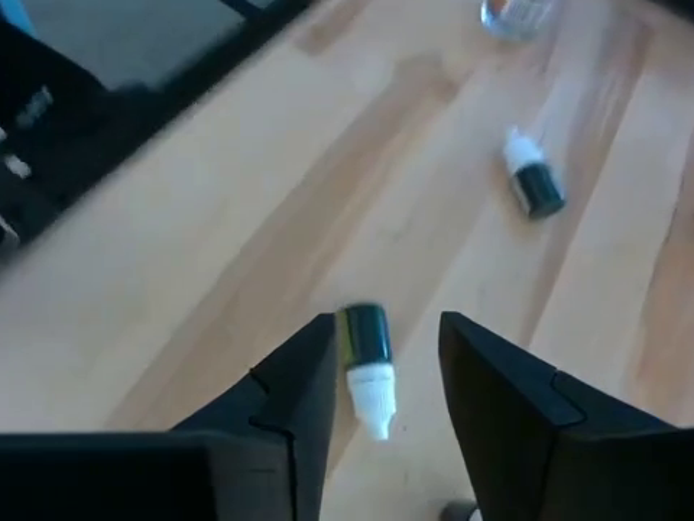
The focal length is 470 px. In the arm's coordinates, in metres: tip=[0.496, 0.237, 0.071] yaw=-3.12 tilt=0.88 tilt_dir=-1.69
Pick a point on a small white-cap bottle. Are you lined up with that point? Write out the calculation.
Small white-cap bottle: at (363, 337)
Going straight down, the gripper lands at: (353, 401)
Error right in the image ≈ 0.002 m
Error up in the image ≈ 0.021 m
Image right, in the arm's axes = (cos(yaw), sin(yaw)) = (cos(-3.12), sin(-3.12)) = (-1.000, -0.022)
Image up, in the arm's axes = (-sin(yaw), cos(yaw)) = (0.022, -1.000)
Move = error right · image right + error up · image up = 0.002 · (-1.000, -0.022) + 0.021 · (0.022, -1.000) = (-0.002, -0.021) m
Goal = tip + move = (0.496, 0.237) + (-0.002, -0.021) = (0.494, 0.216) m
Distance to move = √((-0.002)² + (-0.021)²) = 0.021 m
Lined up (within 0.02 m)? 0.021 ≥ 0.02, so no
